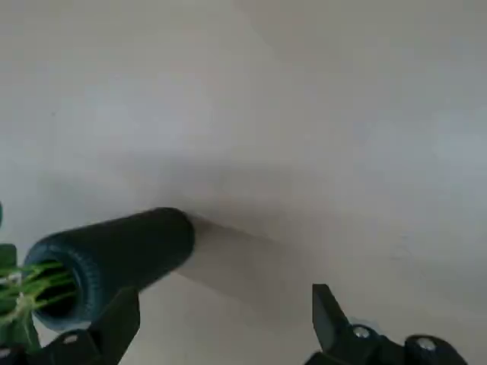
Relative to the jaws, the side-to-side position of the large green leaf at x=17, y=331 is 18.5 cm left.
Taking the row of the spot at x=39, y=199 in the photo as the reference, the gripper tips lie below it.
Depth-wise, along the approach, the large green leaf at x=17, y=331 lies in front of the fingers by 8.5 cm.
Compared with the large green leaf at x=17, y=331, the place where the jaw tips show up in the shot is higher.
